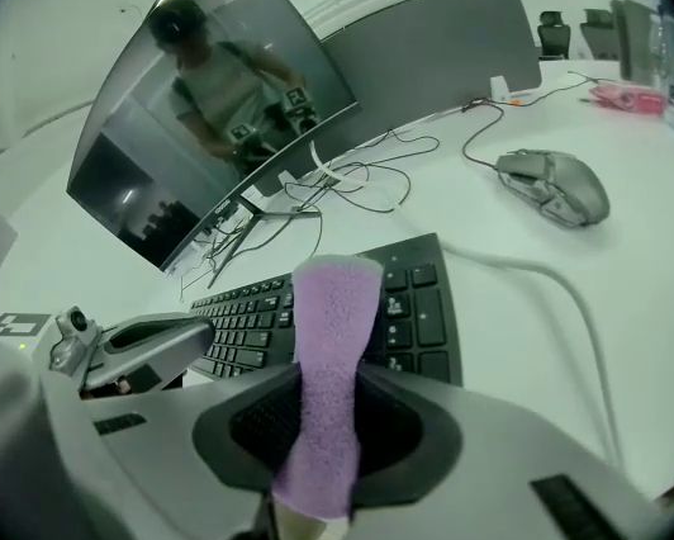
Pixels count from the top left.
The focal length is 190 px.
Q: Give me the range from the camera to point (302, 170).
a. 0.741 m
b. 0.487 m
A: b. 0.487 m
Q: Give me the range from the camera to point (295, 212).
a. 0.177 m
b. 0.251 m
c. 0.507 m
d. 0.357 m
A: d. 0.357 m
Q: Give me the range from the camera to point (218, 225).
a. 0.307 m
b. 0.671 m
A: b. 0.671 m
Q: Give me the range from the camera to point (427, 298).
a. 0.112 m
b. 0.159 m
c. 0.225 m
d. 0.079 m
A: a. 0.112 m
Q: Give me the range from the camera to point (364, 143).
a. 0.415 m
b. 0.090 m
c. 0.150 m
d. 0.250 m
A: a. 0.415 m
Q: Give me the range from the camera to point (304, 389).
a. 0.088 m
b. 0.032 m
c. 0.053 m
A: a. 0.088 m
